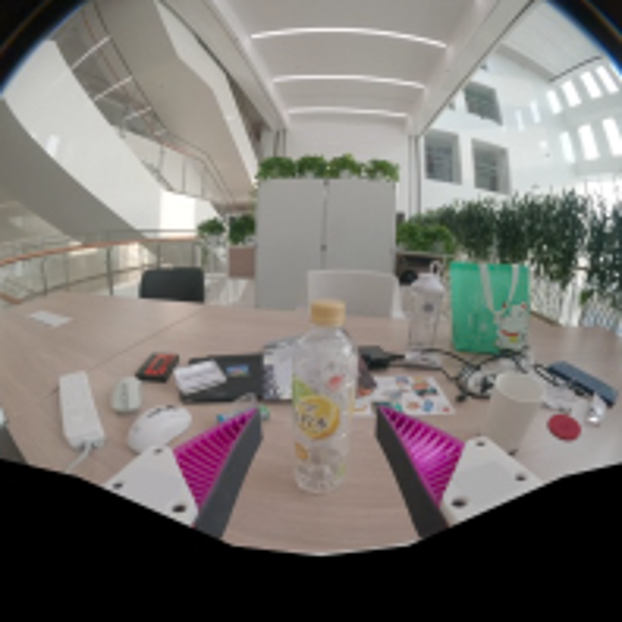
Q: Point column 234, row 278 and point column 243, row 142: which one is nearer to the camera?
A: point column 234, row 278
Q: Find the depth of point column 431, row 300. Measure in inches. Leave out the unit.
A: 25.1
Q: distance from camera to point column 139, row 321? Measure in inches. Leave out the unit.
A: 35.3
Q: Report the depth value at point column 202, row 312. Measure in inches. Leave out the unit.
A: 41.6
